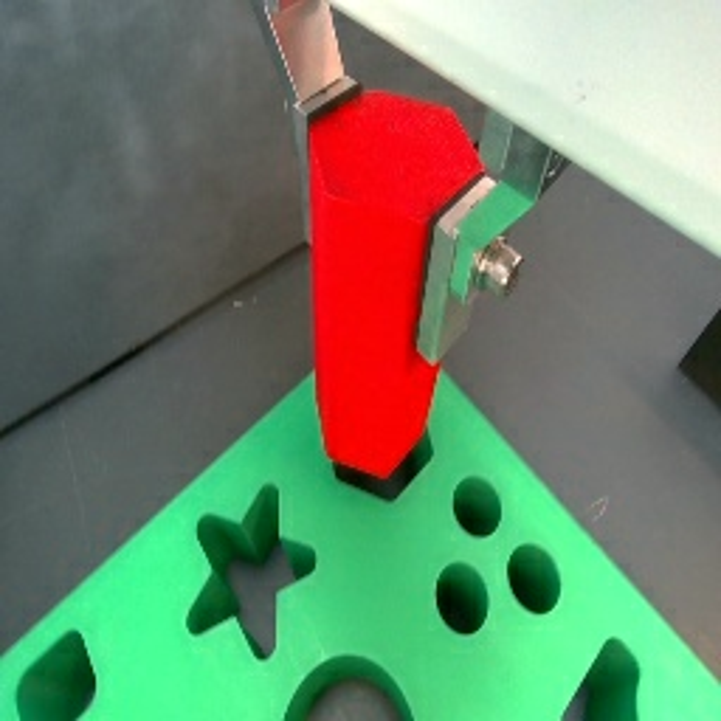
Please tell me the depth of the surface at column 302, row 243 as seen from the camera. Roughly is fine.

34 centimeters.

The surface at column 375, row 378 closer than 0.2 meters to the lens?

Yes.

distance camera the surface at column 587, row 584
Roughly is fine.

18 centimeters.

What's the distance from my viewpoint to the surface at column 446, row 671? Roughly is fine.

17 centimeters.

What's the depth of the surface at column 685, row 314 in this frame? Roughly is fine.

31 centimeters.

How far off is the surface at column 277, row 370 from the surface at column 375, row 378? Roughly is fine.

16 centimeters.

